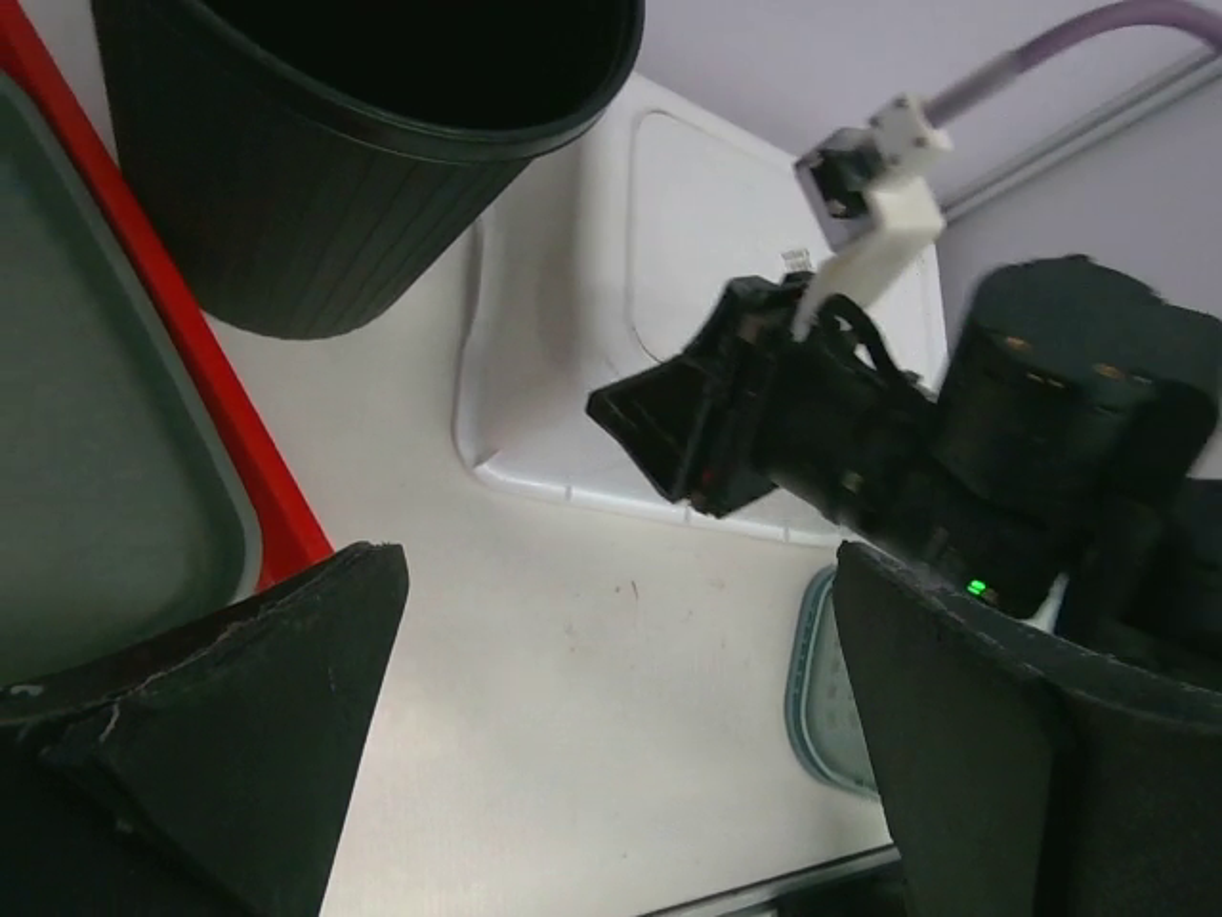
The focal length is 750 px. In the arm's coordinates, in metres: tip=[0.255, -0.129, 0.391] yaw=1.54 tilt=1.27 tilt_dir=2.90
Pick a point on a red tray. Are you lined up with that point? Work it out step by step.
Red tray: at (182, 342)
Going straight down, the gripper lands at: (277, 659)
Offset right in the picture ≈ -0.081 m
Offset up in the picture ≈ 0.156 m
Picture right, in the arm's axes = (cos(yaw), sin(yaw)) = (cos(1.54), sin(1.54)) = (0.031, 1.000)
Picture up, in the arm's axes = (-sin(yaw), cos(yaw)) = (-1.000, 0.031)
Move = offset right * picture right + offset up * picture up = -0.081 * (0.031, 1.000) + 0.156 * (-1.000, 0.031) = (-0.159, -0.076) m
Goal = tip + move = (0.255, -0.129) + (-0.159, -0.076) = (0.096, -0.205) m
Length of the move = sqrt((-0.159)^2 + (-0.076)^2) = 0.176 m
Lined up (within 0.02 m)? 0.176 >= 0.02, so no
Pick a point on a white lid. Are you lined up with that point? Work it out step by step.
White lid: at (571, 266)
Going straight down, the gripper lands at: (277, 659)
Offset right in the picture ≈ 0.118 m
Offset up in the picture ≈ 0.238 m
Picture right, in the arm's axes = (cos(yaw), sin(yaw)) = (cos(1.54), sin(1.54)) = (0.031, 1.000)
Picture up, in the arm's axes = (-sin(yaw), cos(yaw)) = (-1.000, 0.031)
Move = offset right * picture right + offset up * picture up = 0.118 * (0.031, 1.000) + 0.238 * (-1.000, 0.031) = (-0.234, 0.125) m
Goal = tip + move = (0.255, -0.129) + (-0.234, 0.125) = (0.021, -0.004) m
Length of the move = sqrt((-0.234)^2 + 0.125^2) = 0.265 m
Lined up (within 0.02 m)? 0.265 >= 0.02, so no
